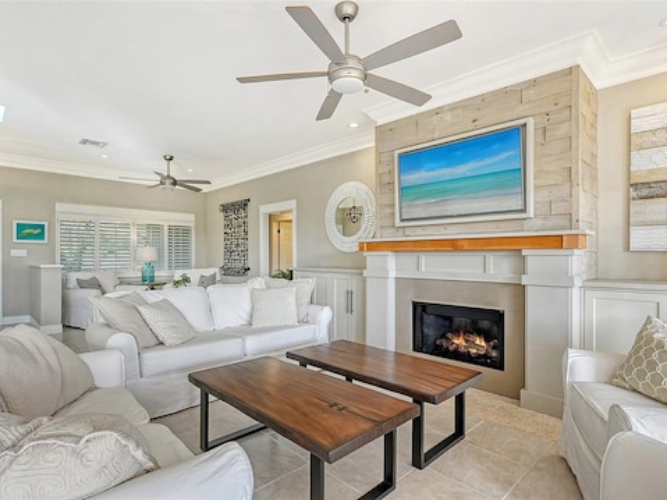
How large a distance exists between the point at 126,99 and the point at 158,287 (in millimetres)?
3776

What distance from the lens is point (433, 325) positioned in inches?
149

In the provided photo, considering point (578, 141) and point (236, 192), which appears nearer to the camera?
point (578, 141)

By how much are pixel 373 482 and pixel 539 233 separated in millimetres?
2102

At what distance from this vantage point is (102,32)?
2519 mm

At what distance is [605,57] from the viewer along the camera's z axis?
9.62 feet

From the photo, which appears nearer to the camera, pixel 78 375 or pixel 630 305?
pixel 78 375

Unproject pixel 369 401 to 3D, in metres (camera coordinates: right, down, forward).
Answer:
(0.17, 0.74, 1.85)

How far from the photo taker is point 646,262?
2.96 metres

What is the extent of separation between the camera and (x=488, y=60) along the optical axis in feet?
9.78

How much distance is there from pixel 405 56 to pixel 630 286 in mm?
2159

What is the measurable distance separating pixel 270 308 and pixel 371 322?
1.09 m

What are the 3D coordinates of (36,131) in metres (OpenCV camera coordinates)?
(-3.65, -1.46, 4.50)

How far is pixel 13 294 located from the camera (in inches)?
229

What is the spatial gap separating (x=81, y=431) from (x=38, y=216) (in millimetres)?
6751

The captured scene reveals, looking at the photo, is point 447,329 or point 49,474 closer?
point 49,474

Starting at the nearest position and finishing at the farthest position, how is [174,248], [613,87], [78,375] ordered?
[78,375] → [613,87] → [174,248]

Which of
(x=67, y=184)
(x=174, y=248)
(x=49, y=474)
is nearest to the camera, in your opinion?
(x=49, y=474)

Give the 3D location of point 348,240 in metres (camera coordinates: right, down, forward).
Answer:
(0.20, -0.13, 5.08)

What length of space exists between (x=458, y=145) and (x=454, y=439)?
93.3 inches

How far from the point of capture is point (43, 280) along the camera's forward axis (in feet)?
17.9

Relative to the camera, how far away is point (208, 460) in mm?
1031

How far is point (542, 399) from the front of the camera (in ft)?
9.55
